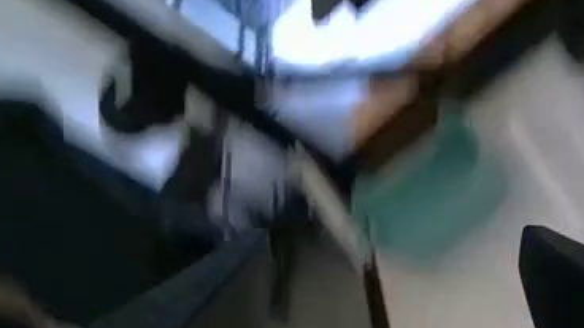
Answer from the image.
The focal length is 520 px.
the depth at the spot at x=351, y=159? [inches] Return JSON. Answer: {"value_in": 27.2}
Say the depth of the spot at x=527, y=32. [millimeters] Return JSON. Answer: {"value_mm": 544}
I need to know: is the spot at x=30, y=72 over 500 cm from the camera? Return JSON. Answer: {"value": false}
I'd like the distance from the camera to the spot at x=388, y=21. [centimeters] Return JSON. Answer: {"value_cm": 84.4}
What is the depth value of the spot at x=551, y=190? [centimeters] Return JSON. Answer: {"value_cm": 43.8}
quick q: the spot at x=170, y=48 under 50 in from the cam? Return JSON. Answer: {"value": true}
